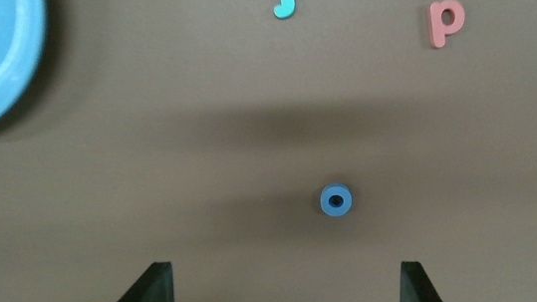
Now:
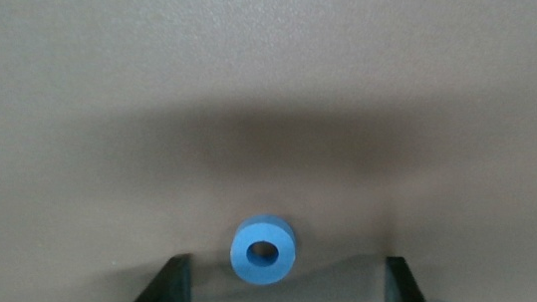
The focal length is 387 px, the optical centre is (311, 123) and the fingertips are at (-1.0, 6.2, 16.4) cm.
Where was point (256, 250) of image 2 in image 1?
[332, 199]
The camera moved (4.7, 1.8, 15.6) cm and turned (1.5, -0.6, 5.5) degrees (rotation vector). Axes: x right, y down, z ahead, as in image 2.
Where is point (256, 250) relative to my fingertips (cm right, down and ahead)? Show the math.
Match in image 1: (332, 199)
Lens distortion: small
Without the rotation = (332, 199) rotated by (-1.5, 0.6, -5.5) degrees = (344, 207)
Parallax in x = 344 - 256 = 88 px
Pixels from centre = 344 - 311 = 33 px
Depth = (focal length * move right - pixels from centre * move ahead) / parallax = (387 * 4.7 - 33 * 15.6) / 88 = (1818.9 - 514.8) / 88 = 1304.1 / 88 = 14.8 cm
Right of the camera = (x - centre x) * depth / focal length = (256 - 311) * 14.8 / 387 = -2.1 cm
Down from the camera = (y - centre y) * depth / focal length = (250 - 123) * 14.8 / 387 = 4.9 cm
From the fingertips = (right, down, depth) - fingertips = (-2.1, 4.9, 14.8) - (-1.0, 6.2, 16.4) = (-1.1, -1.3, -1.6) cm
Is that point where the fingertips would close? maybe
